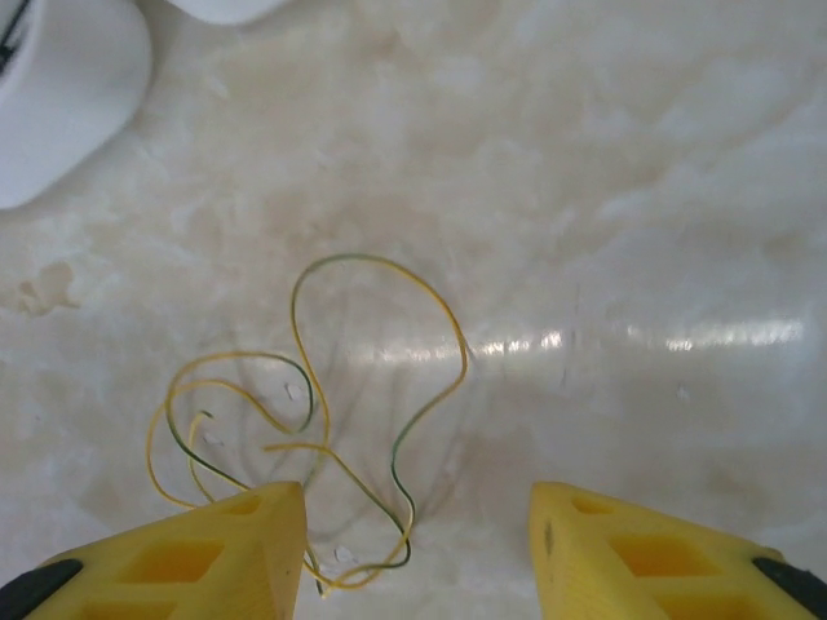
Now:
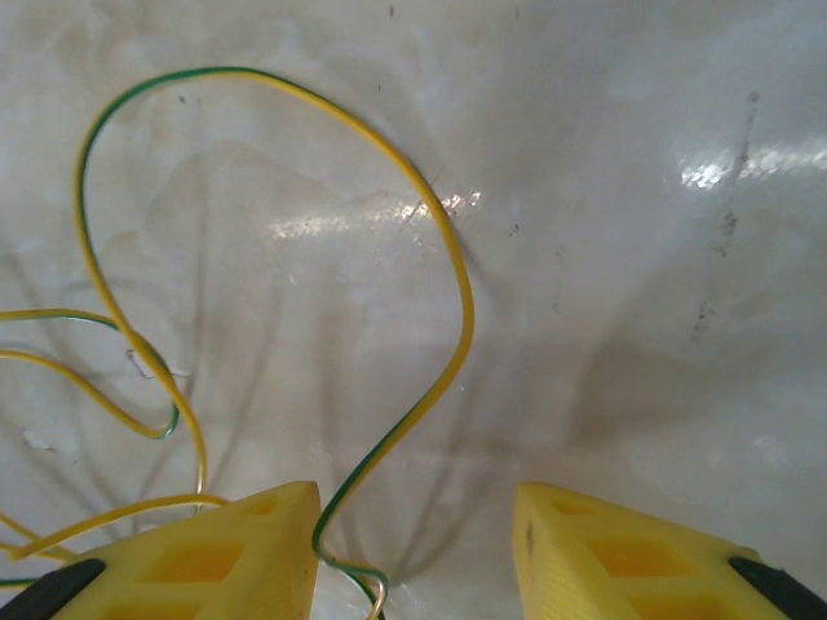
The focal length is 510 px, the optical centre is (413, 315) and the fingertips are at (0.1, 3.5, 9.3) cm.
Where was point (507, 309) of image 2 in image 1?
[481, 370]
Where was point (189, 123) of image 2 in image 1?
[343, 276]
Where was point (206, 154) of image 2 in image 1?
[348, 290]
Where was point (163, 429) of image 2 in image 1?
[296, 430]
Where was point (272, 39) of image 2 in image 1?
[390, 248]
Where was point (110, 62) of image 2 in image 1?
[311, 247]
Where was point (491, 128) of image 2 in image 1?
[478, 291]
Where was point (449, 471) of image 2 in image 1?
[451, 451]
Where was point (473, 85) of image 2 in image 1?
[472, 274]
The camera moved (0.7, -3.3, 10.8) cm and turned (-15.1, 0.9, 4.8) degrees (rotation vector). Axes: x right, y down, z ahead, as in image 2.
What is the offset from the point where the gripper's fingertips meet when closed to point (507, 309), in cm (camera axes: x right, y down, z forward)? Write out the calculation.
In image 1: (481, 370)
Lens distortion: small
With the camera's turn undone = (481, 370) rotated by (15.1, -0.9, -4.8) degrees = (472, 229)
Shift in y = 229 - 309 = -80 px
Pixels from centre = 229 - 315 = -86 px
Depth = (focal length · move down - pixels from centre · move ahead) / shift = (510 · (-3.3) - (-86) · 10.8) / (-80) = (-1683 - (-928.8)) / (-80) = -754.2 / (-80) = 9.4 cm
Right of the camera = (x - centre x) · depth / focal length = (507 - 413) · 9.4 / 510 = 1.7 cm
Down from the camera = (y - centre y) · depth / focal length = (309 - 315) · 9.4 / 510 = -0.1 cm
From the fingertips = (right, down, depth) - fingertips = (1.7, -0.1, 9.4) - (0.1, 3.5, 9.3) = (1.6, -3.6, 0.1) cm
Between the fingers? no
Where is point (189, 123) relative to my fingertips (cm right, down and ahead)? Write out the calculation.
In image 1: (343, 276)
Lens distortion: small
With the camera's turn undone = (343, 276) rotated by (15.1, -0.9, -4.8) degrees = (322, 141)
Shift in x = 322 - 189 = 133 px
Pixels from centre = 322 - 413 = -91 px
Depth = (focal length · move right - pixels from centre · move ahead) / shift = (510 · 0.7 - (-91) · 10.8) / 133 = (357 - (-982.8)) / 133 = 1339.8 / 133 = 10.1 cm
Right of the camera = (x - centre x) · depth / focal length = (189 - 413) · 10.1 / 510 = -4.4 cm
Down from the camera = (y - centre y) · depth / focal length = (123 - 315) · 10.1 / 510 = -3.8 cm
From the fingertips = (right, down, depth) - fingertips = (-4.4, -3.8, 10.1) - (0.1, 3.5, 9.3) = (-4.5, -7.3, 0.8) cm
Between the fingers? no
